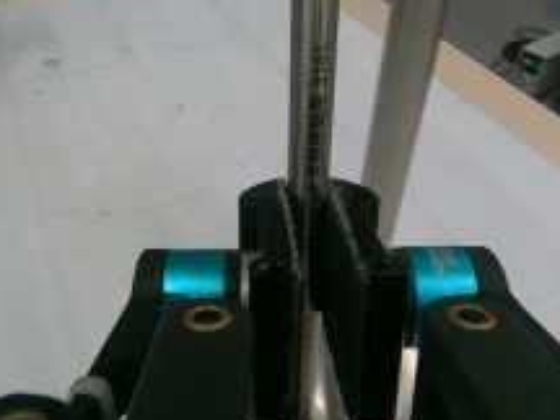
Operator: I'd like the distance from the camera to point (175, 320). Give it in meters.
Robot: 0.068 m.
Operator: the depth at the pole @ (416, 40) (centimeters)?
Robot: 19.5 cm.
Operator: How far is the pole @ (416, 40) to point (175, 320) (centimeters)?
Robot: 15.7 cm.
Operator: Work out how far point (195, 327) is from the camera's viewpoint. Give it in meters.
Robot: 0.067 m.
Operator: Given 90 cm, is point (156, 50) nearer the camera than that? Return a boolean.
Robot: True
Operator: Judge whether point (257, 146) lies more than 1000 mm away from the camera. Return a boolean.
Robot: False
